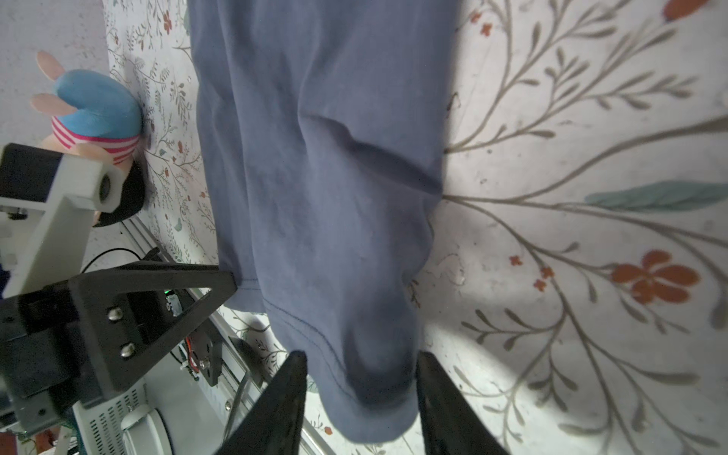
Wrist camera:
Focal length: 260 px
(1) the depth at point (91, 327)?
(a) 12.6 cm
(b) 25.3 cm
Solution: (a) 12.6 cm
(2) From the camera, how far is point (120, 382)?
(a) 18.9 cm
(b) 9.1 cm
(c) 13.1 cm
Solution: (c) 13.1 cm
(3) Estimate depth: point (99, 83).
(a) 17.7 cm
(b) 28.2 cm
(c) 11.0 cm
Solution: (b) 28.2 cm
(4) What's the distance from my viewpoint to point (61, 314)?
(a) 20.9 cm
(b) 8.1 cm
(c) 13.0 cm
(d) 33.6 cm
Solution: (c) 13.0 cm
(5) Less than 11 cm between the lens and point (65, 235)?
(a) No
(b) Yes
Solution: (a) No
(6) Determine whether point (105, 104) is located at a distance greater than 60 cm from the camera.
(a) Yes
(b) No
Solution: (b) No
